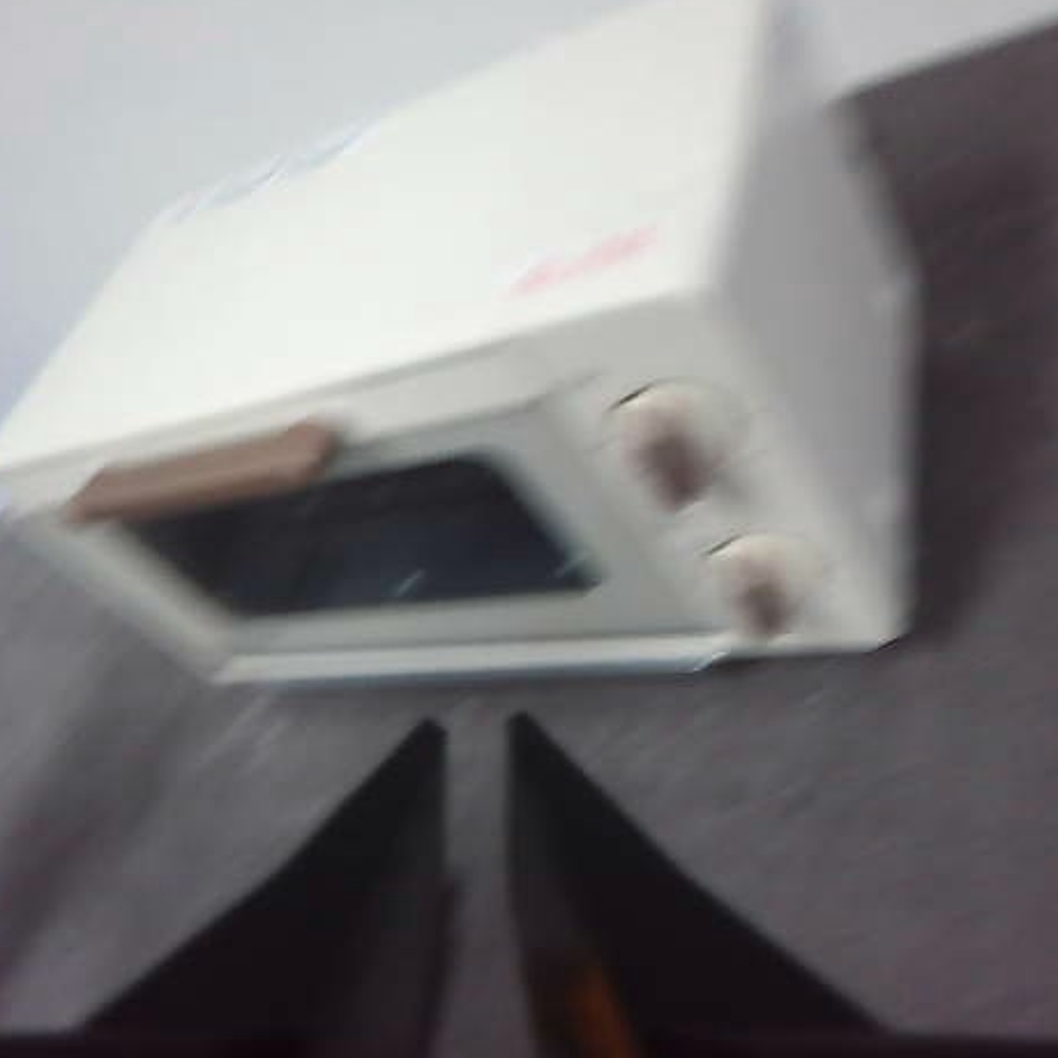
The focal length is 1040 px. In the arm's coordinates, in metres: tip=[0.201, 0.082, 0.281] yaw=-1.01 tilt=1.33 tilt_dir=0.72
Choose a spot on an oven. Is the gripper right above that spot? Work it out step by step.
Oven: at (478, 252)
Going straight down, the gripper lands: below the picture
Offset right in the picture ≈ -0.024 m
Offset up in the picture ≈ 0.245 m
Picture right, in the arm's axes = (cos(yaw), sin(yaw)) = (cos(-1.01), sin(-1.01)) = (0.532, -0.847)
Picture up, in the arm's axes = (-sin(yaw), cos(yaw)) = (0.847, 0.532)
Move = offset right · picture right + offset up · picture up = -0.024 · (0.532, -0.847) + 0.245 · (0.847, 0.532) = (0.195, 0.151) m
New position = tip + move = (0.201, 0.082) + (0.195, 0.151) = (0.396, 0.233) m
Length of the move = √(0.195² + 0.151²) = 0.247 m
Lined up (within 0.02 m)? 0.247 ≥ 0.02, so no
